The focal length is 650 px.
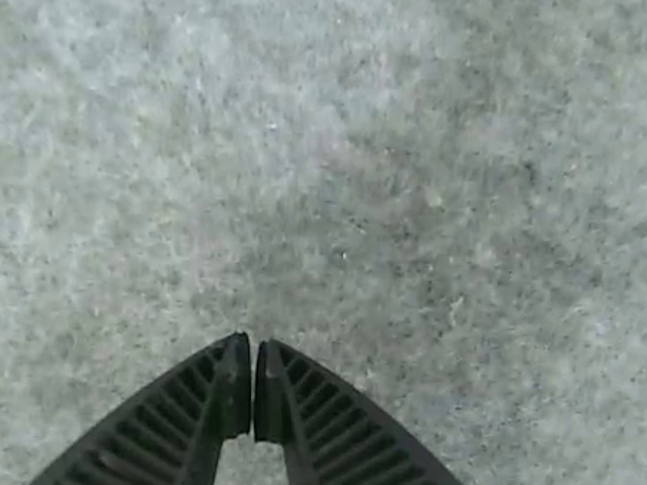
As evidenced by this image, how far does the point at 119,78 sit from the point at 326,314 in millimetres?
69

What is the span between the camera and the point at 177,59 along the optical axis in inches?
5.51

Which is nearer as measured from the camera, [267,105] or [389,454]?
[389,454]

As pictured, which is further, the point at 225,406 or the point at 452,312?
the point at 452,312

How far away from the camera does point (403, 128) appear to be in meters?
0.147

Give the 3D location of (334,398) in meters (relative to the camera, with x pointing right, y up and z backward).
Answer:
(0.002, -0.027, -0.110)

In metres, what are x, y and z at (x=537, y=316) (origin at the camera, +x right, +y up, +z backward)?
(0.050, -0.017, -0.153)

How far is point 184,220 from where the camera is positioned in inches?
5.58

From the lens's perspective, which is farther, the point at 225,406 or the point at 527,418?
the point at 527,418

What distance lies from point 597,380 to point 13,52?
15.1cm

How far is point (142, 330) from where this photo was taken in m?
0.141

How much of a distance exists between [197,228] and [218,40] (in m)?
0.041

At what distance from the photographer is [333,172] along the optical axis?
0.145 m

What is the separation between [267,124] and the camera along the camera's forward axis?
143mm

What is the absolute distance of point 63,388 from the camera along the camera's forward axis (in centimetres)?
14.0

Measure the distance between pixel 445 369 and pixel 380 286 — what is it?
2.5 centimetres

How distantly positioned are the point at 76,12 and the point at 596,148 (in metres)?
0.120

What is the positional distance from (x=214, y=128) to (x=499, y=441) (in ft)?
0.321

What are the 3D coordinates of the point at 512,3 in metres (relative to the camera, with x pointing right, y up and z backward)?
(0.043, 0.054, -0.149)

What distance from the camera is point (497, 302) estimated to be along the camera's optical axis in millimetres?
152

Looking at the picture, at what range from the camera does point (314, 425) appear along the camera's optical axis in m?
0.105
